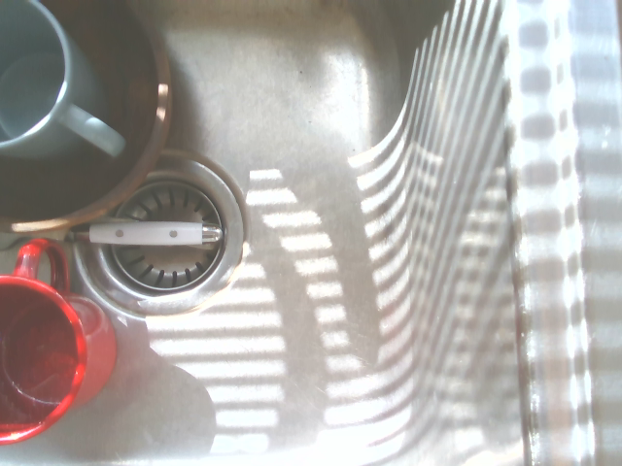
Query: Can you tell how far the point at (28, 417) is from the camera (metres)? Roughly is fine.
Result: roughly 0.36 metres
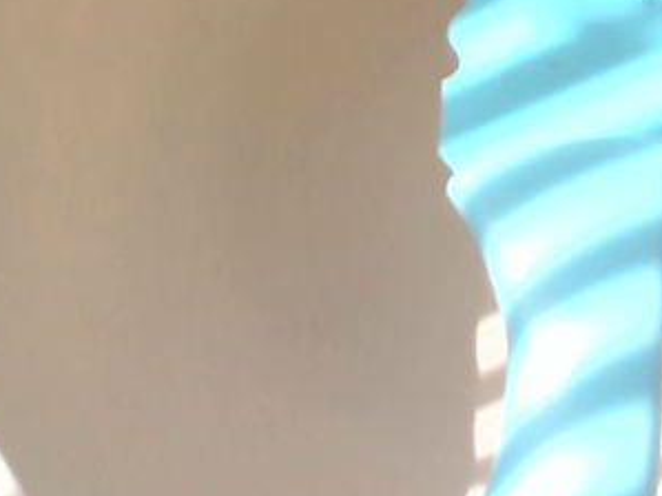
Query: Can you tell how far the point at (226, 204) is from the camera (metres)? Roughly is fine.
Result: roughly 0.28 metres
